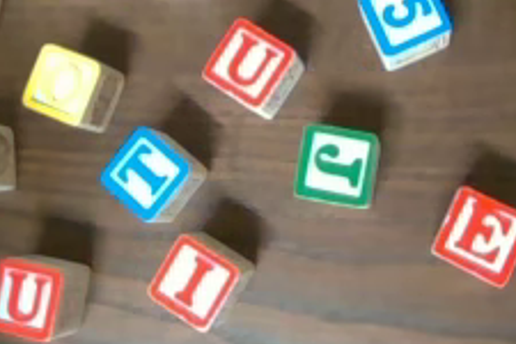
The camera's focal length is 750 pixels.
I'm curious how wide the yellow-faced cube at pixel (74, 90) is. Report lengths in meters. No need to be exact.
About 0.04 m.
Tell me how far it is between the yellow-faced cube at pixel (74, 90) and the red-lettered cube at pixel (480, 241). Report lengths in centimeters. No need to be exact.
About 18 cm.
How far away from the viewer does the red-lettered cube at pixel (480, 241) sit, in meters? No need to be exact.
About 0.29 m.
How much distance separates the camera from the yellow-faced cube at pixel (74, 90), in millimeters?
About 326 mm.
